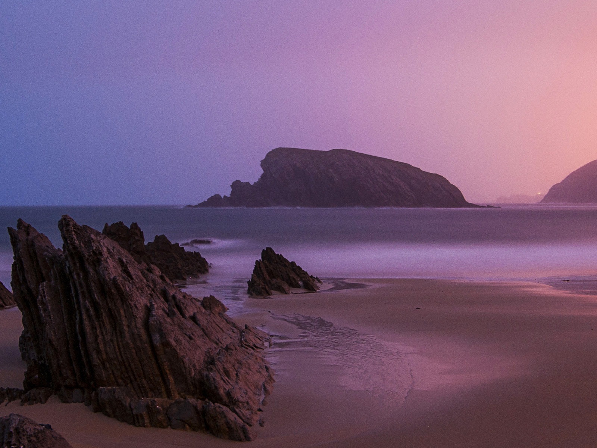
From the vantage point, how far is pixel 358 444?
220 inches

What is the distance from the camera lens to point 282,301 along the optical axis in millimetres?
15531

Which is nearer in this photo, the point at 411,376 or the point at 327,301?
the point at 411,376

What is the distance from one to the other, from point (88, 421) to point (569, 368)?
21.4 feet

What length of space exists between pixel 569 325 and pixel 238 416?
26.2 feet

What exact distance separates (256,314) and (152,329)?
6.98m

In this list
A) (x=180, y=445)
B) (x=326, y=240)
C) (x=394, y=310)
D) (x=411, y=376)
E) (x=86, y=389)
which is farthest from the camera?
(x=326, y=240)

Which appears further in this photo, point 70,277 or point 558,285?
point 558,285

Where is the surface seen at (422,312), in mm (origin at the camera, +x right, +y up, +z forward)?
(2973, -2130, 13023)

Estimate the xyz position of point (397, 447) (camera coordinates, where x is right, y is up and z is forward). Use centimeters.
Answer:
(101, -226, 550)

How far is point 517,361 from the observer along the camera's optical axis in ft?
27.7

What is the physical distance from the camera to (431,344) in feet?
32.0

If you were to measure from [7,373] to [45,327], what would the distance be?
1801 mm

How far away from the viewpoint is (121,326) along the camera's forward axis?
250 inches

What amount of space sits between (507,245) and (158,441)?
1741 inches

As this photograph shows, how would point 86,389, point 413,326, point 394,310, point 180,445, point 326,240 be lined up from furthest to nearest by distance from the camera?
1. point 326,240
2. point 394,310
3. point 413,326
4. point 86,389
5. point 180,445

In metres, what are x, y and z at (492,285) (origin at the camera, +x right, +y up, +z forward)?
(6.88, -2.17, 19.23)

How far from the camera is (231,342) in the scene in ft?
26.7

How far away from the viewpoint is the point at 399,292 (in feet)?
56.0

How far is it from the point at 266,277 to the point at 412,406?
1189cm

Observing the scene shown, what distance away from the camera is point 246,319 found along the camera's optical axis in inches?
489

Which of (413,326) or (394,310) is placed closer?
(413,326)

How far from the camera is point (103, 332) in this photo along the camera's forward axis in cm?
634
